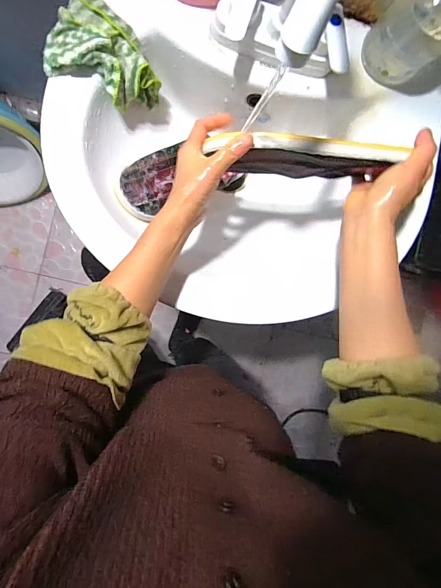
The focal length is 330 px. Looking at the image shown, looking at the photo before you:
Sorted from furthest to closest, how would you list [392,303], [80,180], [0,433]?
[80,180]
[392,303]
[0,433]

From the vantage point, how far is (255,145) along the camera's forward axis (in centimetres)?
32.3

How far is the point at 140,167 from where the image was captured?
0.433 m

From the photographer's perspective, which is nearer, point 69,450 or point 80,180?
point 69,450

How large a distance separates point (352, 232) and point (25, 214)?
3.774 feet

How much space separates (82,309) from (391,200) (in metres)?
0.313

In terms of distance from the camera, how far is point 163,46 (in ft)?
1.296

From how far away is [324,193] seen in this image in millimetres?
532

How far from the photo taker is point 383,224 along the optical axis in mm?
326

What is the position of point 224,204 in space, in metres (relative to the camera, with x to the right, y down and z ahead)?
(0.006, -0.157, 0.553)

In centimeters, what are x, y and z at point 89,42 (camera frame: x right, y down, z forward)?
(-15.3, -29.5, 34.2)

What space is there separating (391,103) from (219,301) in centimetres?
37.5

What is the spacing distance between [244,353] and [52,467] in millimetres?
1071

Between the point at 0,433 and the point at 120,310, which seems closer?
the point at 0,433

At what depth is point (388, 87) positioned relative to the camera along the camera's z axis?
0.435 m

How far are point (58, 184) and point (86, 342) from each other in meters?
0.224

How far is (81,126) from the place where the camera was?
380 mm

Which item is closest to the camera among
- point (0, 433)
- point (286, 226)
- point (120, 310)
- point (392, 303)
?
point (0, 433)

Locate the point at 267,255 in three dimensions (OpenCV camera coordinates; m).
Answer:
(0.070, -0.060, 0.492)

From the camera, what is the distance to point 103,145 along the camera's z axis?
0.420 m

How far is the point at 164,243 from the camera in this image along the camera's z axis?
325 mm

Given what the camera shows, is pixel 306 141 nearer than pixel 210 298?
Yes

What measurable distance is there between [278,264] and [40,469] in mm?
358
